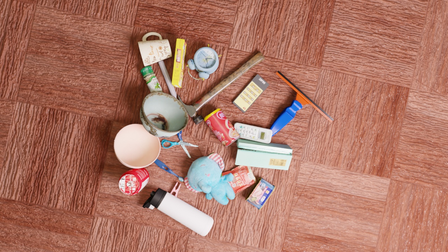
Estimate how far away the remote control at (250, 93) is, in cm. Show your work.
Opposite edges: (263, 78), (238, 107)
Actual span parallel to the image plane ≈ 13.4 cm
Span in the image = √((263 − 238)² + (107 − 78)²) = 38 px
Focal length ≈ 320 px
Distance from the camera = focal length × actual span / span in the image = 320 × 13.4 / 38 = 112.8 cm
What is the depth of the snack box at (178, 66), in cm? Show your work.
Opposite edges: (182, 38), (176, 87)
Actual span parallel to the image plane ≈ 16.4 cm
Span in the image = √((182 − 176)² + (87 − 38)²) = 49 px
Distance from the camera = focal length × actual span / span in the image = 320 × 16.4 / 49 = 107.1 cm
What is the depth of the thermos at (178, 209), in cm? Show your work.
Opposite edges: (149, 196), (212, 227)
Actual span parallel to the image plane ≈ 23.4 cm
Span in the image = √((212 − 149)² + (227 − 196)²) = 70 px
Distance from the camera = focal length × actual span / span in the image = 320 × 23.4 / 70 = 107.0 cm
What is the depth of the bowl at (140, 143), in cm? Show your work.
Opposite edges: (113, 146), (160, 146)
Actual span parallel to the image plane ≈ 15.6 cm
Span in the image = 160 − 113 = 47 px
Distance from the camera = focal length × actual span / span in the image = 320 × 15.6 / 47 = 106.2 cm
